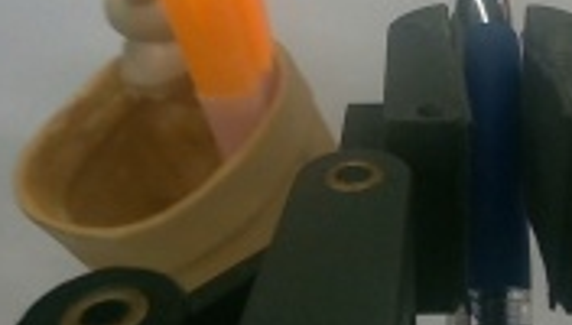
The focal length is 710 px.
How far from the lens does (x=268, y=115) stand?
185 millimetres

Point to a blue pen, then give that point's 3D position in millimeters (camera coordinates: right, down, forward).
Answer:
[495, 121], at (27, -5, 88)

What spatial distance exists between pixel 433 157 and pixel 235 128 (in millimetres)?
118

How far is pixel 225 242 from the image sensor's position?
7.47 inches

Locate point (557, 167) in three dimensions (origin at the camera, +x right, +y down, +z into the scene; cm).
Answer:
(2.9, 0.1, 7.3)

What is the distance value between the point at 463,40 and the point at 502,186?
0.020m

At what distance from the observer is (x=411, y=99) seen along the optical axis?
76mm

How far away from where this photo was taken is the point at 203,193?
177 mm

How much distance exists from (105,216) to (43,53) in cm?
17.5

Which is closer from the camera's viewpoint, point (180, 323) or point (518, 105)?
point (180, 323)

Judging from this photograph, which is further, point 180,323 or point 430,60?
point 430,60

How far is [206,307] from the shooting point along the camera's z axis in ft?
0.230

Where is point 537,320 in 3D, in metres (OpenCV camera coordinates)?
(0.075, 0.048, 0.208)

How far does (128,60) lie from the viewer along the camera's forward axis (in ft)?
0.704

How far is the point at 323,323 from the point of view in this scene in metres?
0.054

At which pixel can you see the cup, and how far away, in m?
[154, 170], 0.247 m

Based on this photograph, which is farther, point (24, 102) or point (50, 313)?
point (24, 102)

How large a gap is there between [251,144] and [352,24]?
0.513ft

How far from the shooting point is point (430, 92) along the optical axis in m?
0.077
